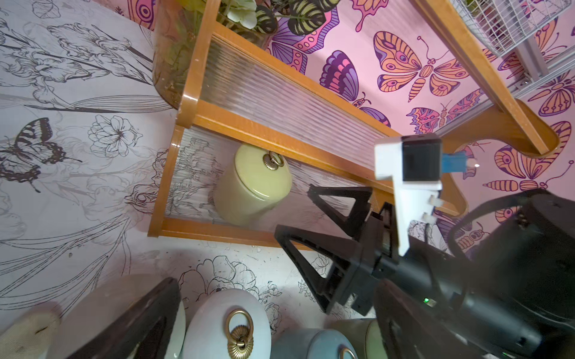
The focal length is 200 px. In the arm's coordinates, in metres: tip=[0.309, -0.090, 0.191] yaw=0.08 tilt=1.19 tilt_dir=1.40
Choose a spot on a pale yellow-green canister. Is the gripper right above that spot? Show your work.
Pale yellow-green canister: pixel (254, 183)
Where the gripper would land: (213, 310)
Gap right in the image: about 0.016 m
Gap up in the image: about 0.109 m
Image right, in the arm's axes = (cos(yaw), sin(yaw)) = (cos(0.08), sin(0.08)) = (0.997, 0.080)
Image up, in the arm's axes = (-sin(yaw), cos(yaw)) = (-0.080, 0.997)
Move = gap right * image right + gap up * image up = 0.016 * (0.997, 0.080) + 0.109 * (-0.080, 0.997) = (0.007, 0.110) m
Target = tip + move = (0.309, -0.090) + (0.007, 0.110) = (0.316, 0.020) m
Distance to move = sqrt(0.007^2 + 0.110^2) = 0.110 m
Lined up (within 0.02 m)? 0.110 >= 0.02, so no
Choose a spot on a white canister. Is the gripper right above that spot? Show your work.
White canister: pixel (228, 327)
Where the gripper would land: (213, 310)
Gap right in the image: about 0.011 m
Gap up in the image: about -0.011 m
Image right, in the arm's axes = (cos(yaw), sin(yaw)) = (cos(0.08), sin(0.08)) = (0.997, 0.080)
Image up, in the arm's axes = (-sin(yaw), cos(yaw)) = (-0.080, 0.997)
Move = gap right * image right + gap up * image up = 0.011 * (0.997, 0.080) + (-0.011) * (-0.080, 0.997) = (0.012, -0.010) m
Target = tip + move = (0.309, -0.090) + (0.012, -0.010) = (0.321, -0.100) m
Distance to move = sqrt(0.012^2 + (-0.010)^2) = 0.016 m
Lined up (within 0.02 m)? 0.016 < 0.02, so yes
